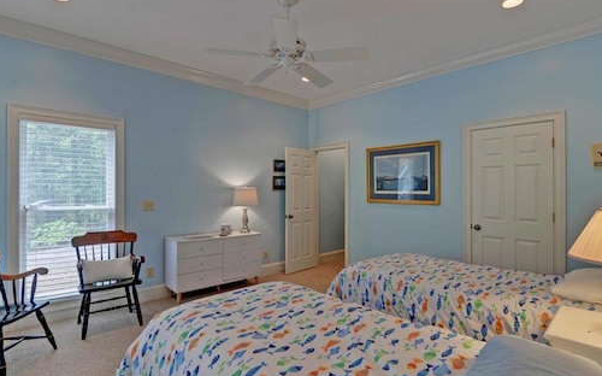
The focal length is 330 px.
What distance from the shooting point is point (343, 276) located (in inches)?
118

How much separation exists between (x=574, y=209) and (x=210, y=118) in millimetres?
4122

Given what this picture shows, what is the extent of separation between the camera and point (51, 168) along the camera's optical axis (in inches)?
129

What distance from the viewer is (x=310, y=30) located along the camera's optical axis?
10.4 feet

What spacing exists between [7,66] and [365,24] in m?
3.23

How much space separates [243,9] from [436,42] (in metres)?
1.93

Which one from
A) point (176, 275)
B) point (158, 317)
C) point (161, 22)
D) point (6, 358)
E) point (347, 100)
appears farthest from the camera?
point (347, 100)

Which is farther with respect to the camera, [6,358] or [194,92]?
[194,92]

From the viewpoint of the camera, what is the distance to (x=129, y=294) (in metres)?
3.34

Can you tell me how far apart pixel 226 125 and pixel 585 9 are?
12.7ft

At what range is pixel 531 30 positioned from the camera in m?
3.17

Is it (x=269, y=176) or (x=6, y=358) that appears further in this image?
(x=269, y=176)

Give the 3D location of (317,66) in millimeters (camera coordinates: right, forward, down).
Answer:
(199, 4107, -1451)

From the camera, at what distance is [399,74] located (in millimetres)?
4293

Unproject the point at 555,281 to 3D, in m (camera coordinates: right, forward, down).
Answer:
(1.90, 2.43, 0.70)

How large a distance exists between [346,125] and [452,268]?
2814 mm

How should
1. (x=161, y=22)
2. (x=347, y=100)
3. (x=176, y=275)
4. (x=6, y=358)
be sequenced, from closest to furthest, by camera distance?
1. (x=6, y=358)
2. (x=161, y=22)
3. (x=176, y=275)
4. (x=347, y=100)

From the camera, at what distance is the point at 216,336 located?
4.71 feet

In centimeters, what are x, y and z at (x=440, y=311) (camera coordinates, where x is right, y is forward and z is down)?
(98, 229, 87)

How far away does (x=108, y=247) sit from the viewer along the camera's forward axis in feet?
11.6

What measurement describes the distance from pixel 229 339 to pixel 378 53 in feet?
10.8

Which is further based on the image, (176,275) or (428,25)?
(176,275)

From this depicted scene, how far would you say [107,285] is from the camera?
3.01 meters
